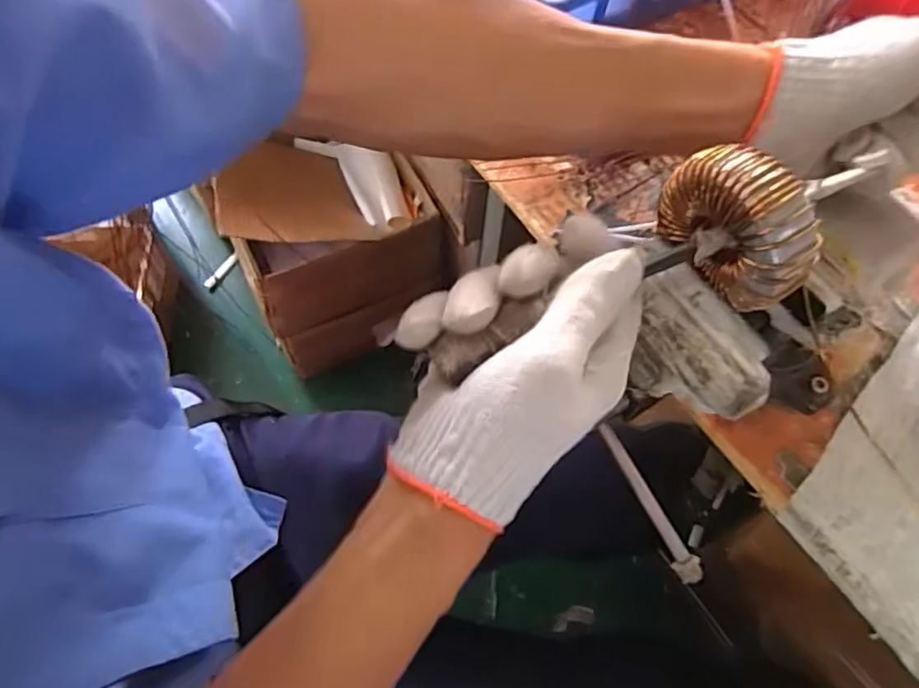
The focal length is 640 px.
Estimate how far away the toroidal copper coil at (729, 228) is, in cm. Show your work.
Edges: (681, 162), (804, 284)
True span: about 8.3 cm
Span in pixels = sqrt((804 - 681)^2 + (284 - 162)^2) = 173 px
Distance from the camera = focal length * true span / span in pixels = 640 * 8.3 / 173 = 30.7 cm
